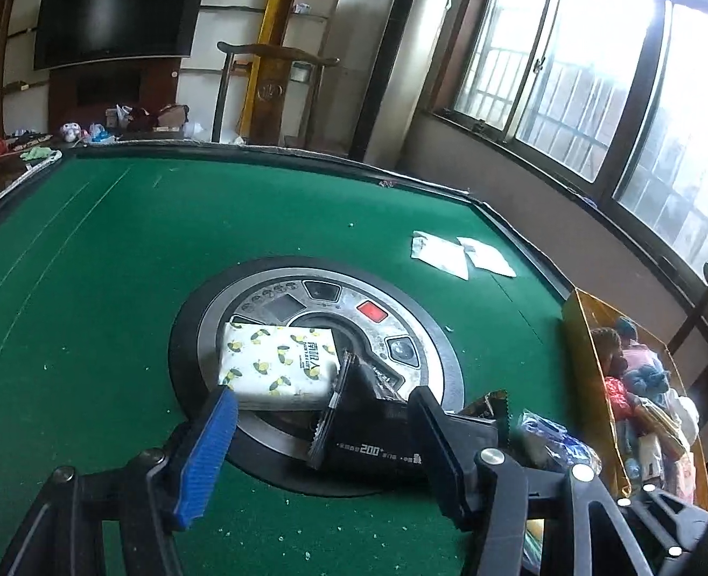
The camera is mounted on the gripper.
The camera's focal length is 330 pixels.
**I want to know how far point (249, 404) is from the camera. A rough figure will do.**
16 cm

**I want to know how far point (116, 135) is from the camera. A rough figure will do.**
151 cm

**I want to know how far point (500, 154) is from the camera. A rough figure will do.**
138 cm

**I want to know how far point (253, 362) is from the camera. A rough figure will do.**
17 cm

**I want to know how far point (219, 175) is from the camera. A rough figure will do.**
43 cm

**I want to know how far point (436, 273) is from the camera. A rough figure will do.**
37 cm

